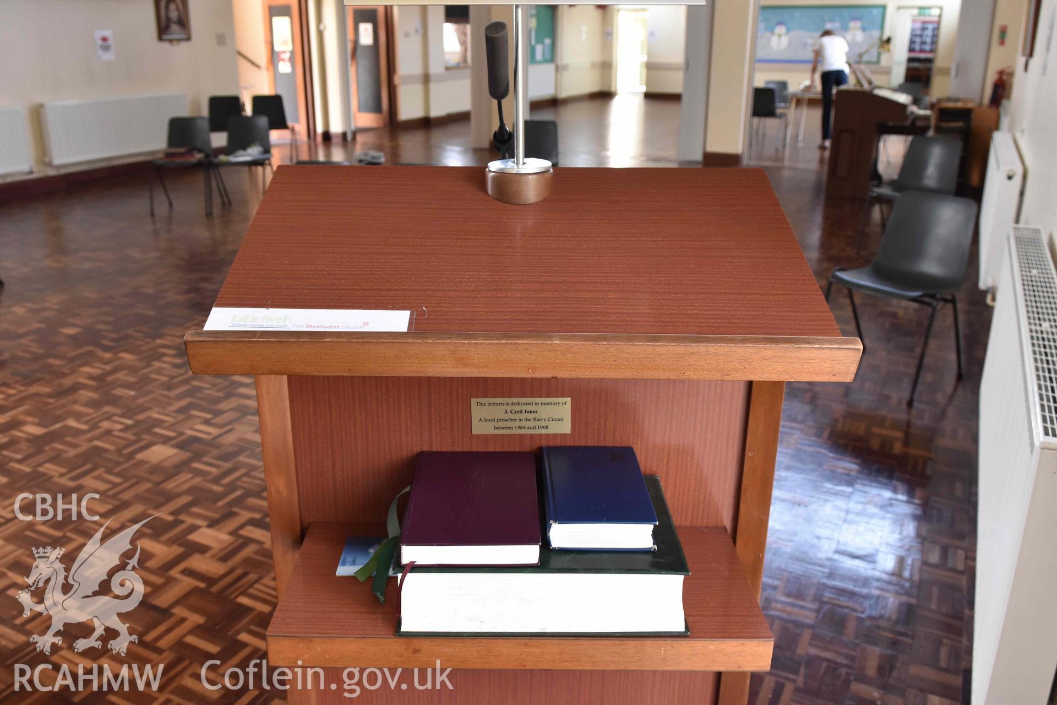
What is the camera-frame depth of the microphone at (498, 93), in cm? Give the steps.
Edge pixels: (495, 21), (502, 158)
True span across the line of sight: about 19.5 cm
Apparent span = sqrt((502 - 495)^2 + (158 - 21)^2) = 137 px
Focal length: about 850 px
Depth = focal length * true span / apparent span = 850 * 19.5 / 137 = 121.0 cm
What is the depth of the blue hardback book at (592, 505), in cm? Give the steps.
Edge pixels: (543, 501), (652, 501)
True span across the line of sight: about 14.8 cm
Apparent span = 652 - 543 = 109 px
Depth = focal length * true span / apparent span = 850 * 14.8 / 109 = 115.4 cm
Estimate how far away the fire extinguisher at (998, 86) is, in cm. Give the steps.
Edge pixels: (1006, 68), (992, 107)
True span across the line of sight: about 41.3 cm
Apparent span = sqrt((1006 - 992)^2 + (107 - 68)^2) = 41 px
Depth = focal length * true span / apparent span = 850 * 41.3 / 41 = 856.2 cm
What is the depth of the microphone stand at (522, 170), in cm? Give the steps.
Edge pixels: (524, 7), (491, 196)
True span across the line of sight: about 27.5 cm
Apparent span = sqrt((524 - 491)^2 + (196 - 7)^2) = 192 px
Depth = focal length * true span / apparent span = 850 * 27.5 / 192 = 121.7 cm
